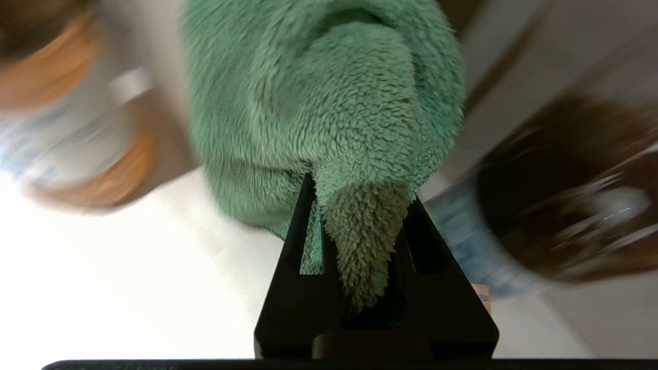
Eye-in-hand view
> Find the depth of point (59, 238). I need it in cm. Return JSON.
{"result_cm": 18.6}
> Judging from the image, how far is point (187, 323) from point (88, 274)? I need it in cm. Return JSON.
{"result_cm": 6.2}
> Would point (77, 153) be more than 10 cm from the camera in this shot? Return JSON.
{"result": true}
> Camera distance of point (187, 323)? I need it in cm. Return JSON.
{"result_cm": 18.0}
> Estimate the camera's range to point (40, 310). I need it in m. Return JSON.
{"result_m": 0.170}
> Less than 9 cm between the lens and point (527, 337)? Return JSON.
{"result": false}
